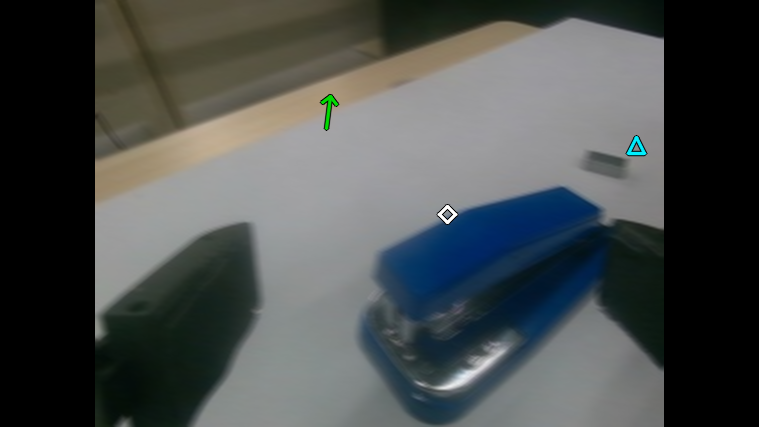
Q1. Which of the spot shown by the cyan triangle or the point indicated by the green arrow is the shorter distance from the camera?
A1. the spot shown by the cyan triangle

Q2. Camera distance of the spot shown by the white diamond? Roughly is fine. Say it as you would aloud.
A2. twenty-three centimetres

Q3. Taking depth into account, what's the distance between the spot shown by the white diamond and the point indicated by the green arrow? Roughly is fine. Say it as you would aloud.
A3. twenty-two centimetres

